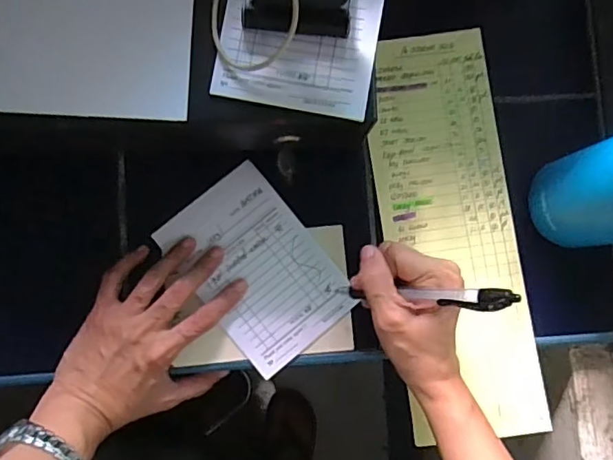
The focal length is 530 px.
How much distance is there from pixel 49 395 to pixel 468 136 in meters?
0.38

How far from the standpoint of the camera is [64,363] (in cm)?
39.1

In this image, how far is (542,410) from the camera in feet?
1.39

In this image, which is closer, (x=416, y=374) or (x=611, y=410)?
(x=416, y=374)

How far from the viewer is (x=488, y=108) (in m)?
0.44

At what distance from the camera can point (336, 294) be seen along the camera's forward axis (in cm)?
42.3

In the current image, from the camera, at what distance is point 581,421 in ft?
1.50

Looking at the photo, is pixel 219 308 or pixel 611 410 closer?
pixel 219 308

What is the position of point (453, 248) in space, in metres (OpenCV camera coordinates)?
(0.119, 0.015, 0.433)

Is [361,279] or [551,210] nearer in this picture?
[361,279]

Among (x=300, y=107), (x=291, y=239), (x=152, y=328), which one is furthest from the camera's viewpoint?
(x=291, y=239)

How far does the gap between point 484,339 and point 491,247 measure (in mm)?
75

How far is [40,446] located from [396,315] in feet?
0.78

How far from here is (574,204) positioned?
0.38 metres

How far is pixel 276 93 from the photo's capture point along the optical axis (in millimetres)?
334

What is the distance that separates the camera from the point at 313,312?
16.56 inches

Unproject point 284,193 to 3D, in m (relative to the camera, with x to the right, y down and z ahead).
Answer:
(-0.018, -0.030, 0.425)

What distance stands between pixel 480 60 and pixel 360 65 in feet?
0.52

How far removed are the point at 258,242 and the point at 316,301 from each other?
0.07 metres

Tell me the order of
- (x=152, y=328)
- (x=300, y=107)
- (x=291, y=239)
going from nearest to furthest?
(x=300, y=107), (x=152, y=328), (x=291, y=239)

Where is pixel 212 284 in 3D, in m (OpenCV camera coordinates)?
(-0.074, 0.043, 0.415)

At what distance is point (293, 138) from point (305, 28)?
0.08 metres

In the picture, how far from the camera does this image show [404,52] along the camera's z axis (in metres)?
0.44
